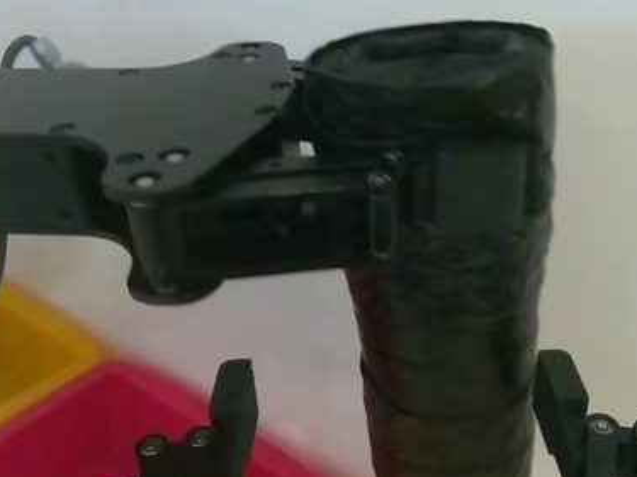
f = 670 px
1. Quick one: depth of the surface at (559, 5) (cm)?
About 22.1 centimetres from the camera.
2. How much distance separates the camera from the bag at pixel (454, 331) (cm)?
14.2 centimetres, roughly.
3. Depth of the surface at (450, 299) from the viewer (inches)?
It's roughly 5.4 inches from the lens.
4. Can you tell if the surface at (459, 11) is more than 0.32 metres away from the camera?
No
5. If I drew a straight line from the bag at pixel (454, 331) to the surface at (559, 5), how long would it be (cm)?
Approximately 13.7 centimetres.
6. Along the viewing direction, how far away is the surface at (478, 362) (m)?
It's 0.146 metres away.
